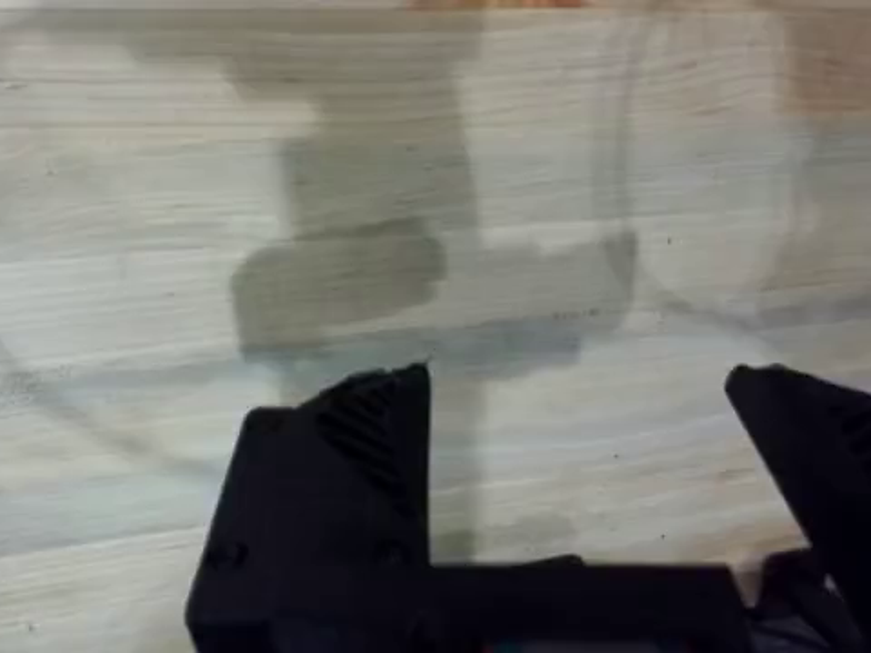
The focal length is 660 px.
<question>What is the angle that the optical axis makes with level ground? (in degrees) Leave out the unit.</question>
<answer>66</answer>
